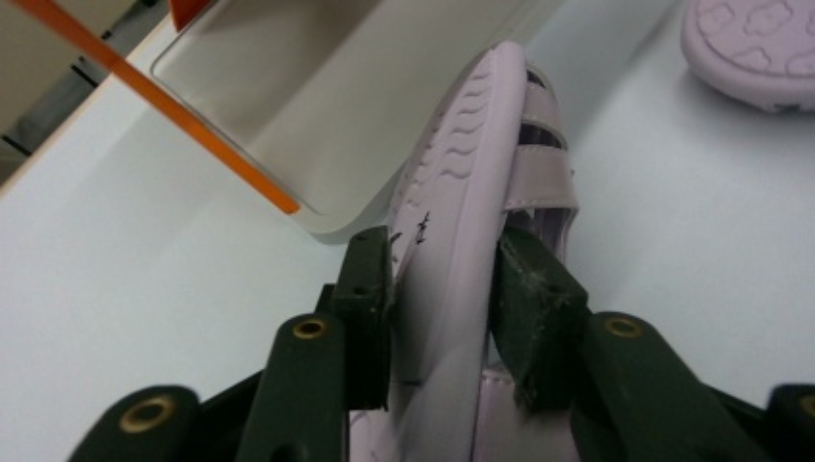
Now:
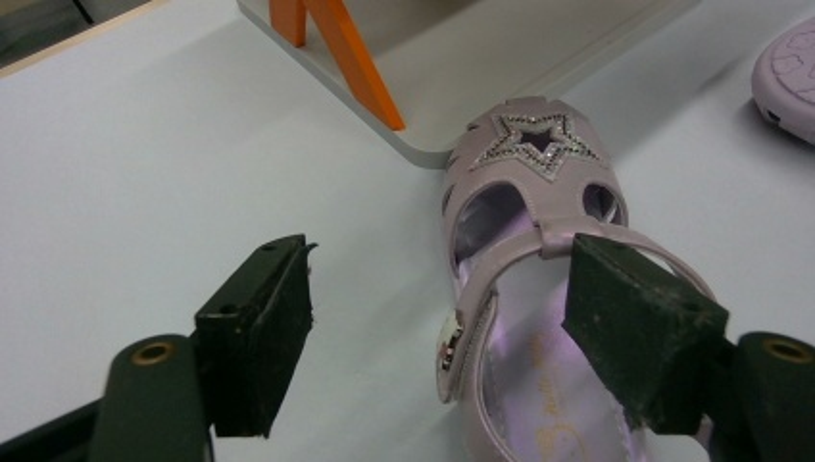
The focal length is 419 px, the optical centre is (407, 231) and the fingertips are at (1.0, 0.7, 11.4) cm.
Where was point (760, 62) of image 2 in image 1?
[685, 20]
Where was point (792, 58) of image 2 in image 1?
[721, 9]
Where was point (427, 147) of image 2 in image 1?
[328, 226]
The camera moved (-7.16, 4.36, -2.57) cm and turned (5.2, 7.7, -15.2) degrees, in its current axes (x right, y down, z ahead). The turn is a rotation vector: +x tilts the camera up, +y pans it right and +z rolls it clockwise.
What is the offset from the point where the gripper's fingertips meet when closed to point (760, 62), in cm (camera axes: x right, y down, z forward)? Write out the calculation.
In image 1: (685, 20)
Lens distortion: small
Without the rotation = (685, 20) rotated by (-5.2, -7.7, 15.2) degrees = (638, 143)
Shift in x = 638 − 760 = -122 px
Pixels from centre = 638 − 407 = 231 px
Depth = (focal length × move right − pixels from centre × move ahead) ÷ shift = (419 × (-7.16) − 231 × (-2.57)) ÷ (-122) = (-3000.04 − (-593.67)) ÷ (-122) = -2406.37 ÷ (-122) = 19.7 cm
Right of the camera ≈ 16.7 cm
Down from the camera ≈ -8.1 cm
From the fingertips = (right, down, depth) − fingertips = (16.7, -8.1, 19.7) − (1.0, 0.7, 11.4) = (15.7, -8.8, 8.3) cm
Is that point where the fingertips would close? no
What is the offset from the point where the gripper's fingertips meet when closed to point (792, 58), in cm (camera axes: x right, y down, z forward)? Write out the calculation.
In image 1: (721, 9)
Lens distortion: small
Without the rotation = (721, 9) rotated by (-5.2, -7.7, 15.2) degrees = (668, 143)
Shift in x = 668 − 792 = -124 px
Pixels from centre = 668 − 407 = 261 px
Depth = (focal length × move right − pixels from centre × move ahead) ÷ shift = (419 × (-7.16) − 261 × (-2.57)) ÷ (-124) = (-3000.04 − (-670.77)) ÷ (-124) = -2329.27 ÷ (-124) = 18.8 cm
Right of the camera = (x − centre x) × depth ÷ focal length = (792 − 407) × 18.8 ÷ 419 = 17.3 cm
Down from the camera = (y − centre y) × depth ÷ focal length = (58 − 231) × 18.8 ÷ 419 = -7.8 cm
From the fingertips = (right, down, depth) − fingertips = (17.3, -7.8, 18.8) − (1.0, 0.7, 11.4) = (16.3, -8.5, 7.4) cm
Is that point where the fingertips would close? no
